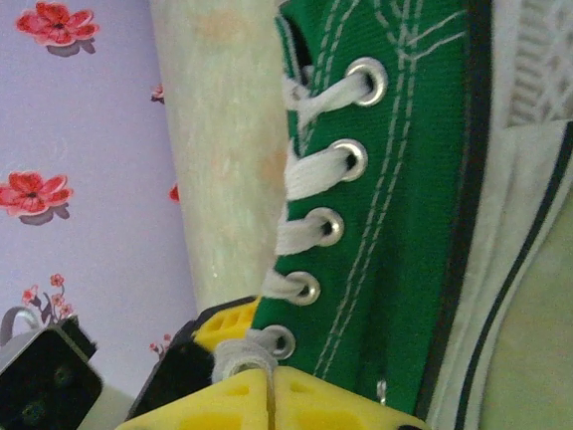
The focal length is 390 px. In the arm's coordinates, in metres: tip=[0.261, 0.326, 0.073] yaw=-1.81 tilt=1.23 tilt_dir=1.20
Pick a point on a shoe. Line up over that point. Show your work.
Shoe: pixel (434, 106)
Spot straight below the gripper: (350, 366)
Gap right in the image ≈ 0.014 m
Gap up in the image ≈ 0.063 m
Image right, in the arm's axes = (cos(yaw), sin(yaw)) = (cos(-1.81), sin(-1.81)) = (-0.237, -0.972)
Image up, in the arm's axes = (-sin(yaw), cos(yaw)) = (0.972, -0.237)
Move = gap right · image right + gap up · image up = 0.014 · (-0.237, -0.972) + 0.063 · (0.972, -0.237) = (0.058, -0.029) m
New position = tip + move = (0.261, 0.326) + (0.058, -0.029) = (0.319, 0.297) m
Length of the move = √(0.058² + (-0.029)²) = 0.065 m
Lined up to begin with (within 0.02 m)? 0.065 ≥ 0.02, so no
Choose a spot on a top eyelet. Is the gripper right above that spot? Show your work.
Top eyelet: pixel (367, 66)
Spot straight below the gripper: (350, 366)
Gap right in the image ≈ 0.003 m
Gap up in the image ≈ 0.071 m
Image right, in the arm's axes = (cos(yaw), sin(yaw)) = (cos(-1.81), sin(-1.81)) = (-0.237, -0.972)
Image up, in the arm's axes = (-sin(yaw), cos(yaw)) = (0.972, -0.237)
Move = gap right · image right + gap up · image up = 0.003 · (-0.237, -0.972) + 0.071 · (0.972, -0.237) = (0.068, -0.020) m
New position = tip + move = (0.261, 0.326) + (0.068, -0.020) = (0.329, 0.306) m
Length of the move = √(0.068² + (-0.020)²) = 0.071 m
Lined up (within 0.02 m)? 0.071 ≥ 0.02, so no
